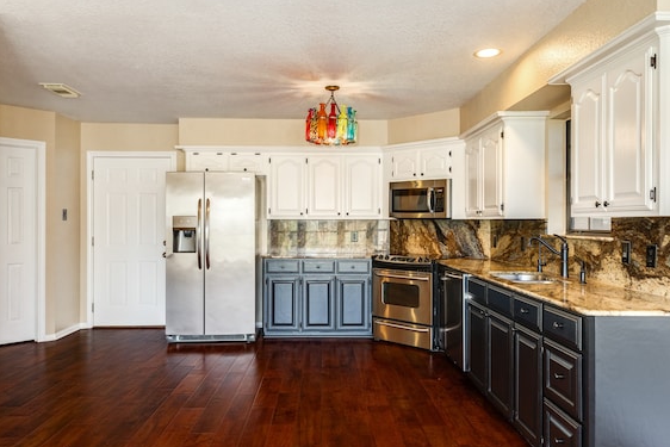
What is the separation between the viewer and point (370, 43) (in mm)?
3009

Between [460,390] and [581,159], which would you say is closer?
[581,159]

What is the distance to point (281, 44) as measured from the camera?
3.02 meters

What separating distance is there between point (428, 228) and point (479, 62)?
2092mm

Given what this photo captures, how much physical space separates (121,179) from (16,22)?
288 cm

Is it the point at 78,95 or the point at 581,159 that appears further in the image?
the point at 78,95

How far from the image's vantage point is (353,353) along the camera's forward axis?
4.36m

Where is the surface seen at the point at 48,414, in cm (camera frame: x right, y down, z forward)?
(-186, 124, 303)

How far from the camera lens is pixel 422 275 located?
439 centimetres

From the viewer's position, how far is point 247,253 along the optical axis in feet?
15.4

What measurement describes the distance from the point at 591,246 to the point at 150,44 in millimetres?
3130

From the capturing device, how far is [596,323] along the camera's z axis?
1968 millimetres

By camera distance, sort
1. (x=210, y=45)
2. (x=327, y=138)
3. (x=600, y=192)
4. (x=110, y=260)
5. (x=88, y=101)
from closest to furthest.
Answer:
(x=600, y=192) → (x=210, y=45) → (x=327, y=138) → (x=88, y=101) → (x=110, y=260)

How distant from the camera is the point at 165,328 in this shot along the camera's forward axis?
518cm

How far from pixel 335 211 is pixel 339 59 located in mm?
2105

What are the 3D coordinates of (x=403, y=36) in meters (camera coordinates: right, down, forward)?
(0.43, -1.17, 2.89)

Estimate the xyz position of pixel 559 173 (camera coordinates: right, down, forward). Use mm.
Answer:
(1712, -381, 3513)

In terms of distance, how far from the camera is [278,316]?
4.88 meters

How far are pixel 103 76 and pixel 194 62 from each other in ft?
2.95

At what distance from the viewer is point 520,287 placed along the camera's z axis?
2.60 m

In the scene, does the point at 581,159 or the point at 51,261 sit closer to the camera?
the point at 581,159

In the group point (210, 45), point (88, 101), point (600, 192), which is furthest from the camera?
point (88, 101)

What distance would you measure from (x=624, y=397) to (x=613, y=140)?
1165 millimetres
